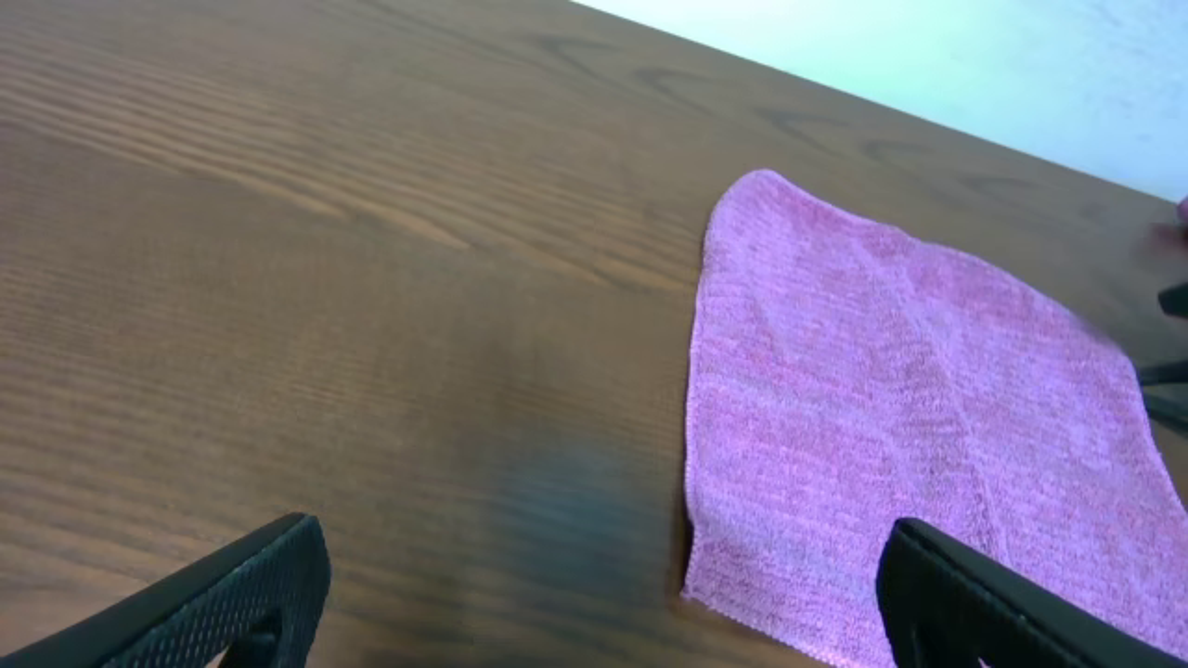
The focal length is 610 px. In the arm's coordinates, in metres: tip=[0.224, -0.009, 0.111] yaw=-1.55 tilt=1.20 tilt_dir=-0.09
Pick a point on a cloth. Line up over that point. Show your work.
Cloth: pixel (910, 392)
Going straight down, the gripper lands: below the image
Error right in the image ≈ 0.215 m
Error up in the image ≈ 0.159 m
Image right, in the arm's axes = (cos(yaw), sin(yaw)) = (cos(-1.55), sin(-1.55)) = (0.021, -1.000)
Image up, in the arm's axes = (-sin(yaw), cos(yaw)) = (1.000, 0.021)
Move = error right * image right + error up * image up = 0.215 * (0.021, -1.000) + 0.159 * (1.000, 0.021) = (0.164, -0.212) m
Goal = tip + move = (0.224, -0.009) + (0.164, -0.212) = (0.388, -0.221) m
Distance to move = sqrt(0.164^2 + (-0.212)^2) = 0.268 m
Lined up before moving (within 0.02 m)? 0.268 >= 0.02, so no
